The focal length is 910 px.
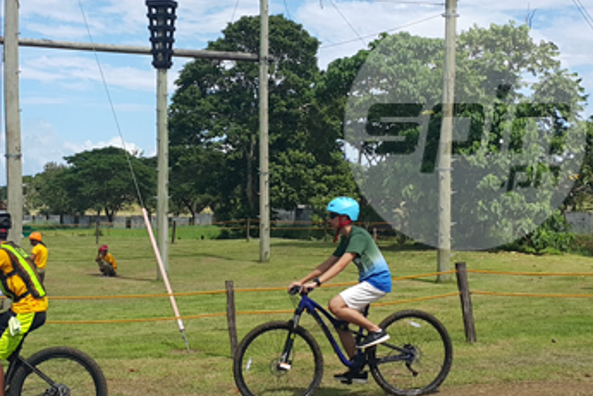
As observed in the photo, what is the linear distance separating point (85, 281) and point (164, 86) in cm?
635

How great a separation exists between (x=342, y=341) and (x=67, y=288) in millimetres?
17756

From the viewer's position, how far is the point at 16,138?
1811 centimetres

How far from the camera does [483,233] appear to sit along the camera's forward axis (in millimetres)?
40727

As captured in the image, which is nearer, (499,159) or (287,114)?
(499,159)

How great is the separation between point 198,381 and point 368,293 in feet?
10.3

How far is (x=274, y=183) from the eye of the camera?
180 ft

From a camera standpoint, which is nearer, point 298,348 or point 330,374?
point 298,348

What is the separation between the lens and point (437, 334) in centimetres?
910

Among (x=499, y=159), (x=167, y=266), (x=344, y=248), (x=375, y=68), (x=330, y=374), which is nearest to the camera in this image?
(x=344, y=248)

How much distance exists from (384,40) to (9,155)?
108 feet

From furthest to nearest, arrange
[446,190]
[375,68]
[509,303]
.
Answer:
[375,68] → [446,190] → [509,303]

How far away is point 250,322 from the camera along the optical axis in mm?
16536

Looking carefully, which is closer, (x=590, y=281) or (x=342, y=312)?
(x=342, y=312)

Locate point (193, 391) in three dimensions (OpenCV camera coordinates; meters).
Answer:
(-1.15, 2.17, 10.38)

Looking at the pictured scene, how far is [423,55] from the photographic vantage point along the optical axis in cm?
4721

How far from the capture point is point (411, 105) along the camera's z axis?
1763 inches

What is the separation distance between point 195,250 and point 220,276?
470 inches

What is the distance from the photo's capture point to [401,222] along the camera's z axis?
4567 cm

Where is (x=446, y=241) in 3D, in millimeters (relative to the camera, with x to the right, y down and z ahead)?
(4046, 1183, 24604)

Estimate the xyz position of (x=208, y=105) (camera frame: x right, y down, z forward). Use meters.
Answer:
(-5.86, -6.18, 61.49)

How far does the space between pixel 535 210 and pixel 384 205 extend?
887 cm

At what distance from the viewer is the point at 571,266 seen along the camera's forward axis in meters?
34.1
